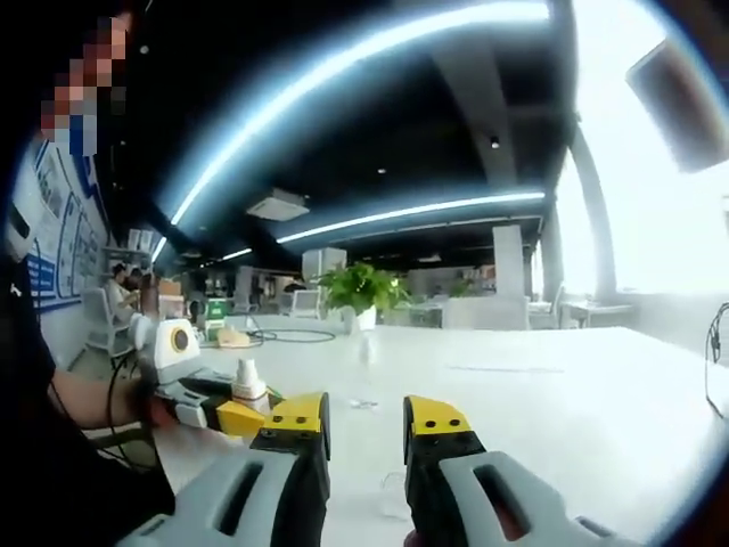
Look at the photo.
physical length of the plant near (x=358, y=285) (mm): 301
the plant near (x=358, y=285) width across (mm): 194
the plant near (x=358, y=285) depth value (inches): 38.2
